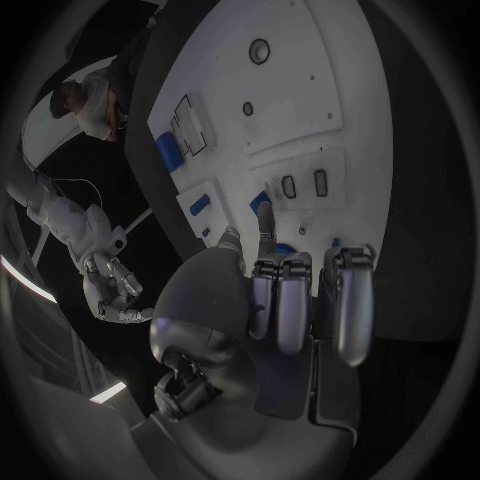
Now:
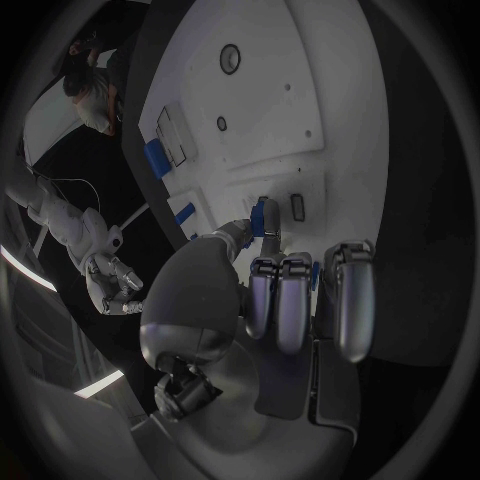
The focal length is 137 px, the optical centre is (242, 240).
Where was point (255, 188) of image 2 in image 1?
[279, 169]
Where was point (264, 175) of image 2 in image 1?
[287, 157]
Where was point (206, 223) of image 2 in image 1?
[221, 214]
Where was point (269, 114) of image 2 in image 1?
[295, 99]
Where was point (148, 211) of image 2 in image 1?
[151, 216]
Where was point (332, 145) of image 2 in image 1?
[349, 126]
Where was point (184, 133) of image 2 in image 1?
[204, 121]
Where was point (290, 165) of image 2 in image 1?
[313, 145]
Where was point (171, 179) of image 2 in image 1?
[182, 174]
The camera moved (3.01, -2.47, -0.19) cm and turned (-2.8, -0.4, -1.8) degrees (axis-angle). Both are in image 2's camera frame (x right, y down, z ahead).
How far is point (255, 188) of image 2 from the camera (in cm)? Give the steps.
Match in image 1: (279, 169)
Lens distortion: too large to triangulate
Estimated depth ≈ 13.6 cm
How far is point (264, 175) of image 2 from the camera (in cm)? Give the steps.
Match in image 1: (287, 157)
Lens distortion: too large to triangulate
Estimated depth ≈ 13.1 cm
